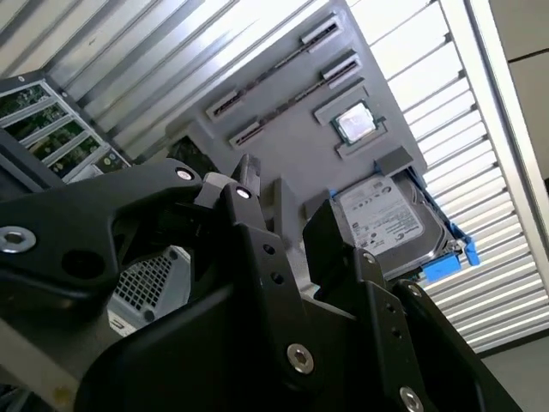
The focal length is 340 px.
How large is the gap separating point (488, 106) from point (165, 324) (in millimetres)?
397

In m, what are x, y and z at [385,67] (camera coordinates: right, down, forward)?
(0.110, -0.135, 0.330)

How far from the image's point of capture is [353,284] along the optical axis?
0.350 ft

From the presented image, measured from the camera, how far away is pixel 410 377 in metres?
0.073

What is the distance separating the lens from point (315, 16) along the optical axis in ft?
0.995

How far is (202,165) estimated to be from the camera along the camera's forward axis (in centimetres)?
33.0

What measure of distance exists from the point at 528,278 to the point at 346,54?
16.35 inches

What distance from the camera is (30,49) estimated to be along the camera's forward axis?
32.1cm

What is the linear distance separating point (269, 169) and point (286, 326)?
318 mm

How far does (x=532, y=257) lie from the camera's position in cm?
45.8

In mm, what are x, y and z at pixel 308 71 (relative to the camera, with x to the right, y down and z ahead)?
(34, -129, 326)

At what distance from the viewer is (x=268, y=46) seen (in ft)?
1.051

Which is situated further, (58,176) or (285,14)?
(285,14)

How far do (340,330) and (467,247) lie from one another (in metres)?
0.208

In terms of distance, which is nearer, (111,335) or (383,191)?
(111,335)

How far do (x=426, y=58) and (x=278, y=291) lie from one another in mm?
333

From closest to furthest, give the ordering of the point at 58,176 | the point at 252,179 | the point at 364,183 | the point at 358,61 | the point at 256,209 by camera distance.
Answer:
1. the point at 256,209
2. the point at 252,179
3. the point at 58,176
4. the point at 358,61
5. the point at 364,183

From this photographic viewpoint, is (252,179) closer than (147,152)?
Yes

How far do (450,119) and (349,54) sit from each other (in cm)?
13.5

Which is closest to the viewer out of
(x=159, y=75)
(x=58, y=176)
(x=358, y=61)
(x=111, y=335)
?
(x=111, y=335)

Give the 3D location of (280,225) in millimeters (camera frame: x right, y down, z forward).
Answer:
(7, 18, 304)

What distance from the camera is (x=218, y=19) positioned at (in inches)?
12.16

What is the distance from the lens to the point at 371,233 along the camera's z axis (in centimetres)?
31.3
